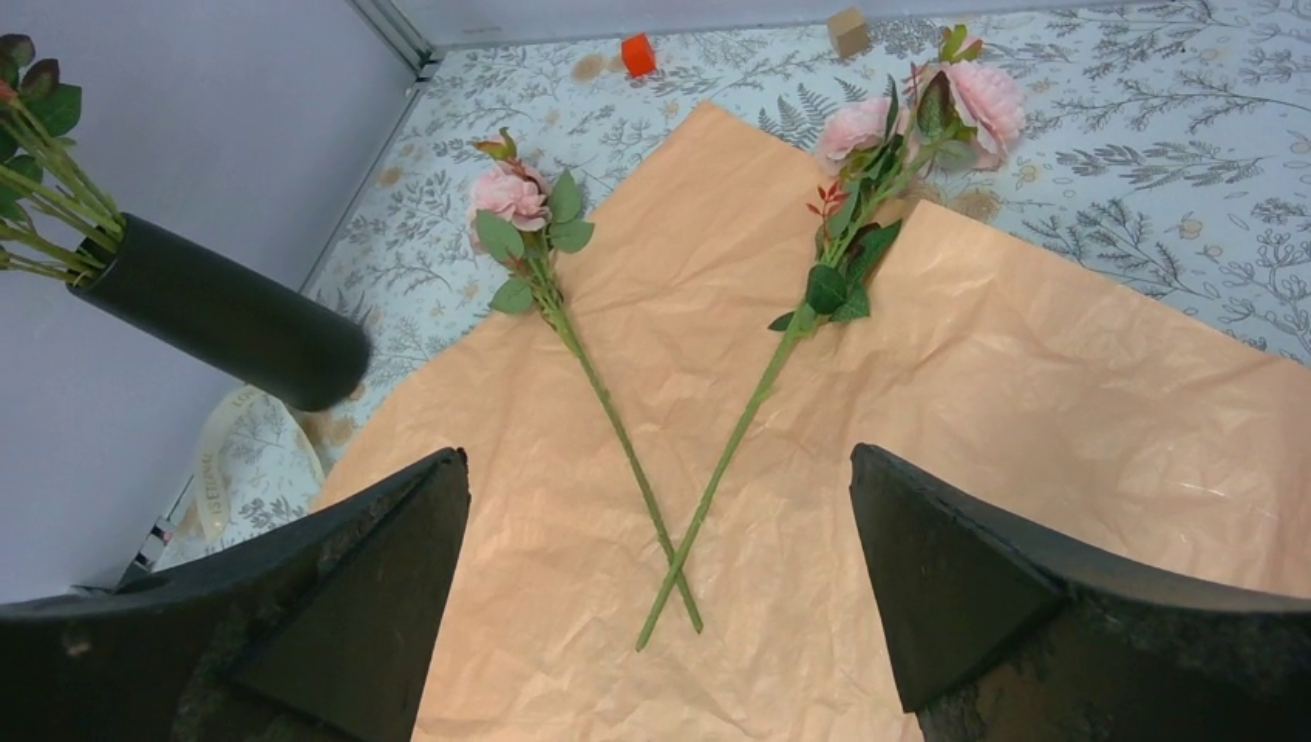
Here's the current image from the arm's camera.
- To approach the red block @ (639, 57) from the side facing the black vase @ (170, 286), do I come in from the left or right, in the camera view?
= left
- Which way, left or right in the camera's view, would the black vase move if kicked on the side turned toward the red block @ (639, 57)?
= left
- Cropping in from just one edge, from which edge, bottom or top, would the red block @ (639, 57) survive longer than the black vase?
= bottom
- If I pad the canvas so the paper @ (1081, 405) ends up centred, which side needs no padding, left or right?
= left
